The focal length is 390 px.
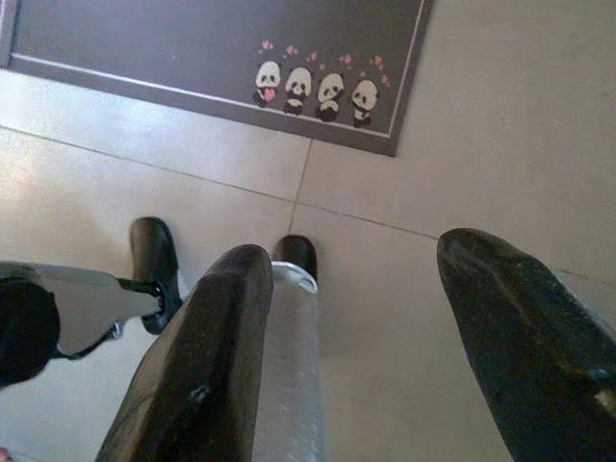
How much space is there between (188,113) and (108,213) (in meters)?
0.22

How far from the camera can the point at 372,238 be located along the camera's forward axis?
593 mm

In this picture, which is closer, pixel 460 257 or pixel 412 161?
pixel 460 257

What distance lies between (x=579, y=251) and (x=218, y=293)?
633 millimetres

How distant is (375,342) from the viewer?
0.60m

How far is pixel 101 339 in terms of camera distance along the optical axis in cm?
42.0

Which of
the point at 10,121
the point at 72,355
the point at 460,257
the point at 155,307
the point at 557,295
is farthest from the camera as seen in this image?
the point at 10,121

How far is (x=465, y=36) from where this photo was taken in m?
0.54

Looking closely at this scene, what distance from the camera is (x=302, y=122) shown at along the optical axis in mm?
588

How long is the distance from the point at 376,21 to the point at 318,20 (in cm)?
8.6

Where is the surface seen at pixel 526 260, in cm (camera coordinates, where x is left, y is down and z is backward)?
(-4.2, 0.8, -7.3)

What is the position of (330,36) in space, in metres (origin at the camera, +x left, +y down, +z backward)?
(-0.034, -0.273, -0.568)

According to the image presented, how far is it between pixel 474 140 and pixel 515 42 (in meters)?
0.14

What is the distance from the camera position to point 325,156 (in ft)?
1.94

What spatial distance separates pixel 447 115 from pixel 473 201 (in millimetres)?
133

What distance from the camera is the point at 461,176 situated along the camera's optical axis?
0.56 metres

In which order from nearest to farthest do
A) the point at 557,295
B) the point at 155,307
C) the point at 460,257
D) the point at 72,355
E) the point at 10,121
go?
the point at 557,295 → the point at 460,257 → the point at 72,355 → the point at 155,307 → the point at 10,121

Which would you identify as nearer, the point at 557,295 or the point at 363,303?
the point at 557,295

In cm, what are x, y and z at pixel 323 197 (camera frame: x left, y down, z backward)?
(-2.5, -3.6, -59.7)

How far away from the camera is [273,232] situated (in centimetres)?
61.2

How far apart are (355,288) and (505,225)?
0.793ft

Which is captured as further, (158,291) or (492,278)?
(158,291)

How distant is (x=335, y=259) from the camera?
23.76 inches
